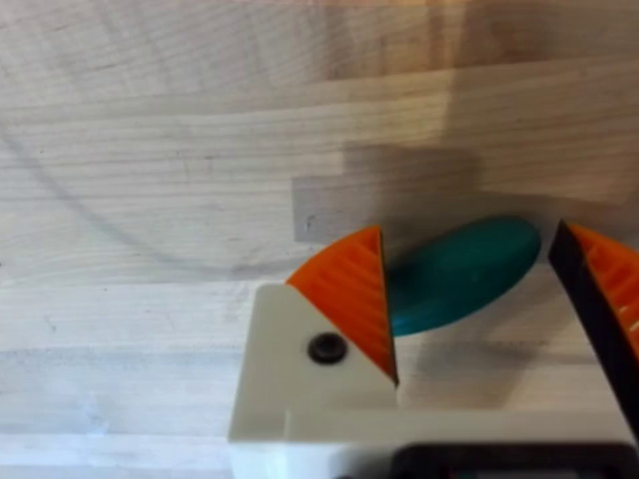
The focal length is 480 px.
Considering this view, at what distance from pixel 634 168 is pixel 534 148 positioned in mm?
31

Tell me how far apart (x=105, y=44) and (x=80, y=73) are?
0.043 feet

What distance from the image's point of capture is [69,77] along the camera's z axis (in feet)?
0.484

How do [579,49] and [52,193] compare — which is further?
[52,193]

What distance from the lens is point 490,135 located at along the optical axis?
139 mm

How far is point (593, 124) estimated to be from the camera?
133 mm

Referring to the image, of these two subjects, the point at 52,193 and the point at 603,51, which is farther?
the point at 52,193

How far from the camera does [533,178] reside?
0.145m

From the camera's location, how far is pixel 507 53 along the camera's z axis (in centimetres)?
12.6

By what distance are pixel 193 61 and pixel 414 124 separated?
6.5 cm

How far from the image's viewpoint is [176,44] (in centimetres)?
13.7

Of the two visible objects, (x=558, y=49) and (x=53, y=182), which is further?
(x=53, y=182)

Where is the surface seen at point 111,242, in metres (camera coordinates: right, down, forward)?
(-0.076, 0.001, 0.182)

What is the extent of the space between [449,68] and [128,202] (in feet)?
0.372

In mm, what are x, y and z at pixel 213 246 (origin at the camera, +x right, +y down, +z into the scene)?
(-38, 3, 177)

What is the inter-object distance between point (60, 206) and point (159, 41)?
74 millimetres

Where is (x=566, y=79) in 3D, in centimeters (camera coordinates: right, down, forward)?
(6.7, -4.3, 12.8)

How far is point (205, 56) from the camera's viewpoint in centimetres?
13.8

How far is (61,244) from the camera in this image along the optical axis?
0.609 ft

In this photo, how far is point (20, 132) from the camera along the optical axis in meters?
0.160
